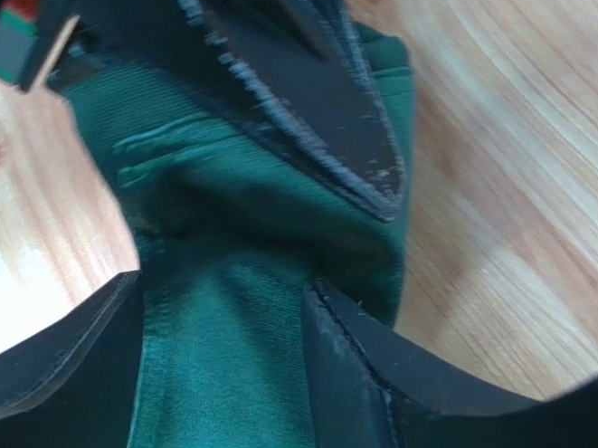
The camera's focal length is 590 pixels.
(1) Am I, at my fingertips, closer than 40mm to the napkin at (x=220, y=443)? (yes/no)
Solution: No
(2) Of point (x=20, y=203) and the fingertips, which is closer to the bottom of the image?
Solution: The fingertips
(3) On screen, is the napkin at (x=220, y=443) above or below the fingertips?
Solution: Below
